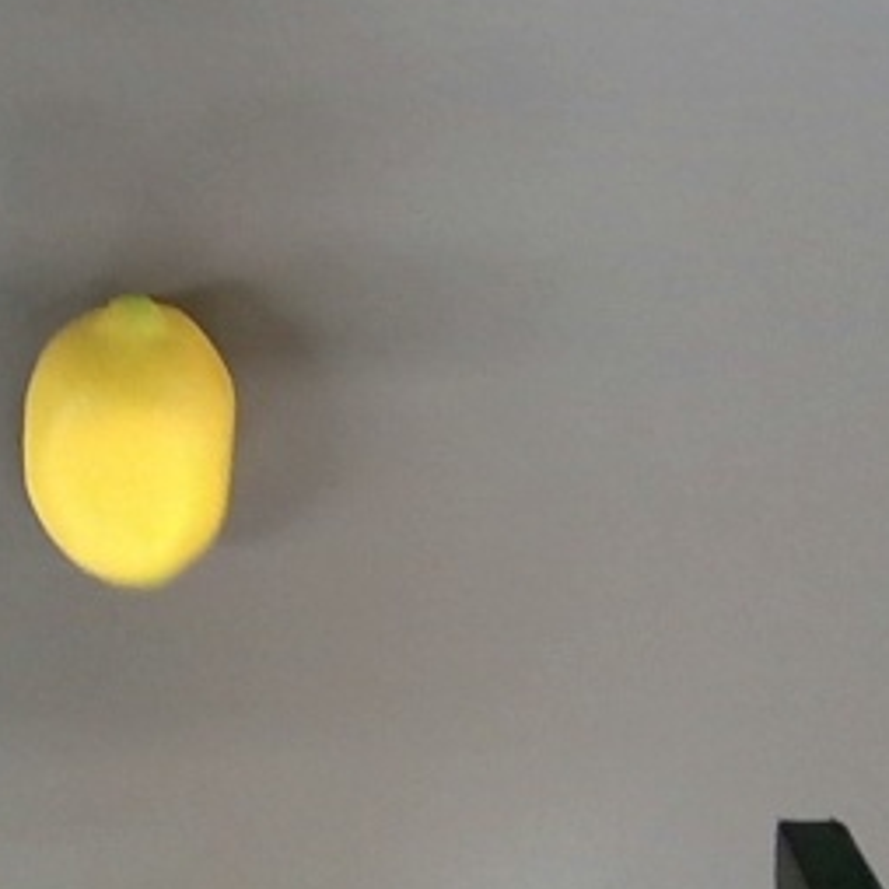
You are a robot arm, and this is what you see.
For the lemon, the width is six centimetres.
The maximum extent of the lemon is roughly nine centimetres.
